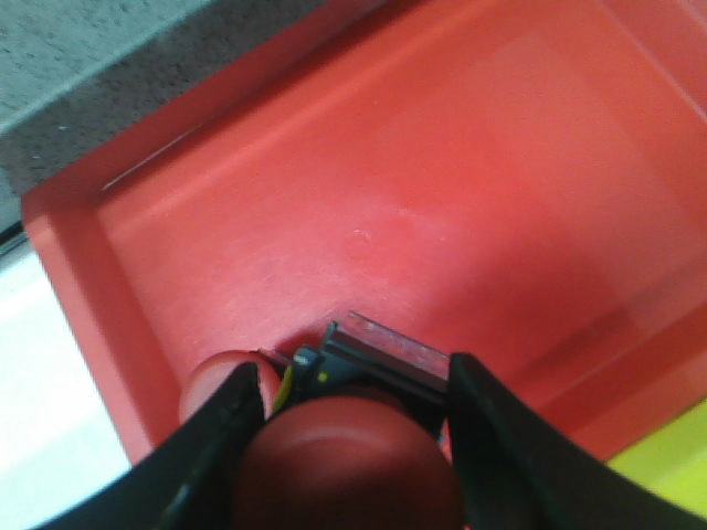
Find the distance between the spot at x=689, y=284 and the camera.
24.3 centimetres
Checking: how far is the spot at x=689, y=284 from the spot at x=586, y=335?
5.0 centimetres
is the spot at x=704, y=52 further away than 10 centimetres from cam
Reply YES or NO.
YES
What's the camera's distance to the spot at x=538, y=474?
6.8 centimetres
How far is the spot at x=586, y=335 from where the picture was taken?
24.6 centimetres
For the log: distance between the spot at x=235, y=135 and the spot at x=615, y=154?
19.2 centimetres
How far into the scene is the spot at x=28, y=505, counting from the camera?
27.6 centimetres
camera to the spot at x=235, y=135 distance pls
29.6 centimetres
